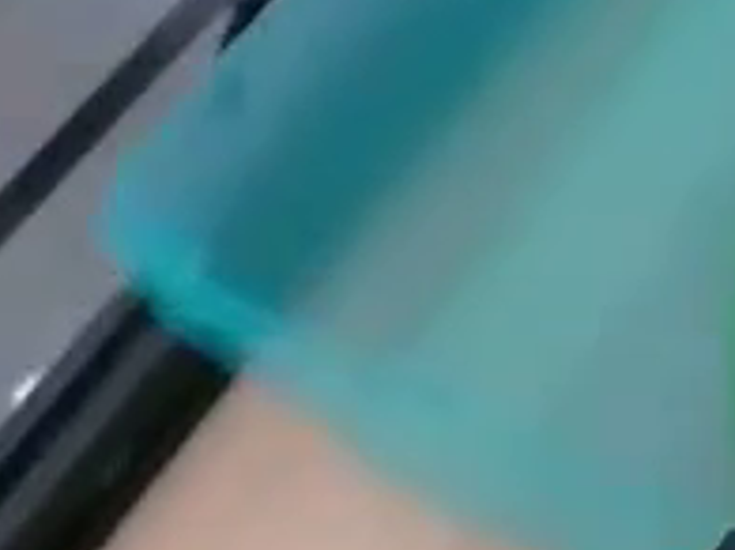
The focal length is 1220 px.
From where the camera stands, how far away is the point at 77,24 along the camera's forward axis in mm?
1774

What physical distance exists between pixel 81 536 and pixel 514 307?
89 mm

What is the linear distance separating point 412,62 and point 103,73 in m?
1.49

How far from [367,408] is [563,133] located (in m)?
0.07

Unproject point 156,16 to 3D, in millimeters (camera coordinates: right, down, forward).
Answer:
(-258, -333, 1729)

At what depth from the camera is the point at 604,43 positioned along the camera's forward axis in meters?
0.27

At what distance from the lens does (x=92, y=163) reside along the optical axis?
5.242ft

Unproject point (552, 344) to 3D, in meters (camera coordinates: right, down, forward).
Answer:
(0.035, 0.013, 0.228)

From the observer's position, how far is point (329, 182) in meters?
0.25

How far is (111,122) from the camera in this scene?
1636mm

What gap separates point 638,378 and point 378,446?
50 mm

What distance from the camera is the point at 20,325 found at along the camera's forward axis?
1.48m

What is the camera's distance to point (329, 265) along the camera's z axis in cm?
25.4

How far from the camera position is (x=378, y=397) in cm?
23.6

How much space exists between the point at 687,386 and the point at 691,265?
2.6 centimetres

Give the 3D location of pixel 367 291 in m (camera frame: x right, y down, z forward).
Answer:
(0.001, 0.004, 0.252)

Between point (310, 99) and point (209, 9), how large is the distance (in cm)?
151.0

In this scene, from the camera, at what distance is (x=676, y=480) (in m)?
0.20
